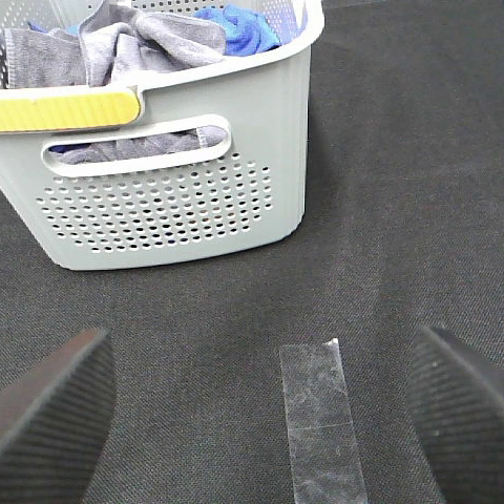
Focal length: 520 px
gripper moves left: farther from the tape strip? Yes.
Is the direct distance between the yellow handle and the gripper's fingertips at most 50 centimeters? Yes.
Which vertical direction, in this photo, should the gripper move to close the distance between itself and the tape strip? down
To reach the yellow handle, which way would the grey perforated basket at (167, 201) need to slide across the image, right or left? left
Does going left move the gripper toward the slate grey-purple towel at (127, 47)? Yes.
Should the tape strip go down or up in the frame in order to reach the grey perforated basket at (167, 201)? up
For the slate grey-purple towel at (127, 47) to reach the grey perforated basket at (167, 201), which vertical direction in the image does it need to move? down
